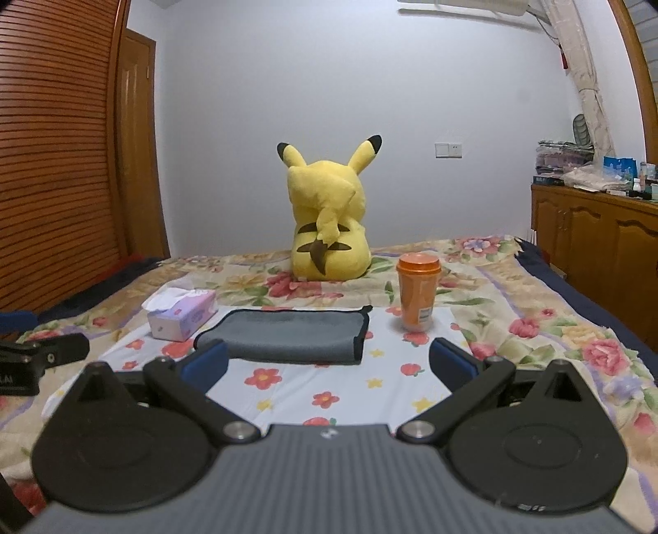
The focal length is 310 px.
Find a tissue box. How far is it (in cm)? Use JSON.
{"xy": [177, 323], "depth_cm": 53.4}
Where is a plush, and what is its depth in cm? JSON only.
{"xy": [325, 192], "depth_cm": 81.0}
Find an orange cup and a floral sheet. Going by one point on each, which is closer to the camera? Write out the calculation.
Orange cup: pixel (419, 271), depth ≈ 50.4 cm
Floral sheet: pixel (506, 312), depth ≈ 60.5 cm
Comparison: 50.4 < 60.5
Answer: orange cup
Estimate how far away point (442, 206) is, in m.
1.780
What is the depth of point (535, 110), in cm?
147.1
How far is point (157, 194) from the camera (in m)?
1.888
